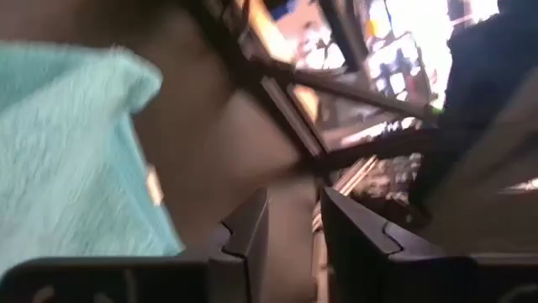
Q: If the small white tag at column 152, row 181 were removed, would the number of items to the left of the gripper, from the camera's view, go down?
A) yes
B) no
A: A)
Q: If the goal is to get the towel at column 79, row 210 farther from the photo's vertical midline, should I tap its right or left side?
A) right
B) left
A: A)
